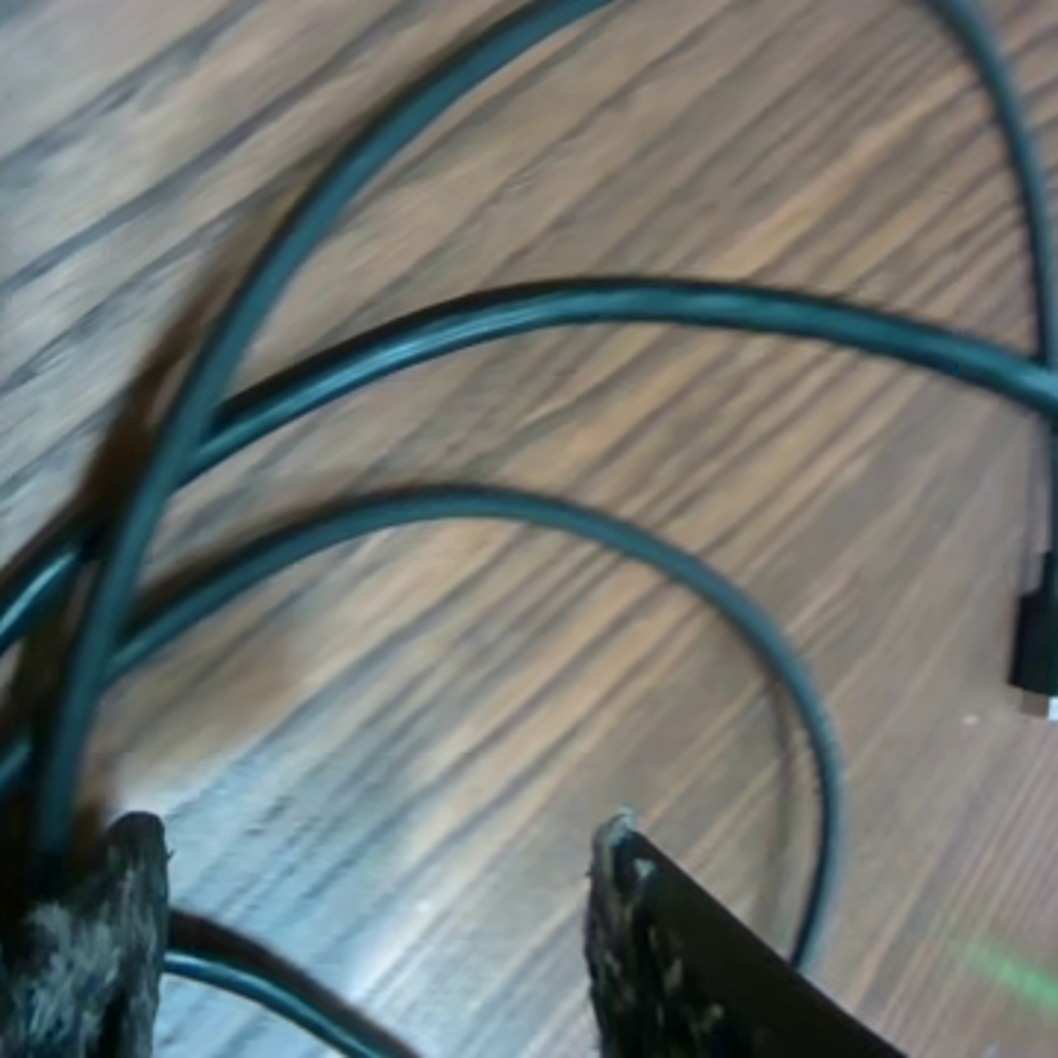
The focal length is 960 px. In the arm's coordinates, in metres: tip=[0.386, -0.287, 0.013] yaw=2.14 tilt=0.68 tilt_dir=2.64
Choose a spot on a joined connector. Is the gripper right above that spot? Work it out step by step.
Joined connector: at (1044, 662)
Spot straight below the gripper: (280, 797)
Error right in the image ≈ 0.203 m
Error up in the image ≈ -0.016 m (as if seen from straight overhead; perspective puts the point's pixel above the landing spot)
Image right, in the arm's axes = (cos(yaw), sin(yaw)) = (cos(2.14), sin(2.14)) = (-0.539, 0.842)
Image up, in the arm's axes = (-sin(yaw), cos(yaw)) = (-0.842, -0.539)
Move = error right · image right + error up · image up = 0.203 · (-0.539, 0.842) + (-0.016) · (-0.842, -0.539) = (-0.096, 0.180) m
Goal = tip + move = (0.386, -0.287) + (-0.096, 0.180) = (0.290, -0.107) m
Length of the move = √((-0.096)² + 0.180²) = 0.204 m
Lined up (within 0.02 m)? 0.204 ≥ 0.02, so no
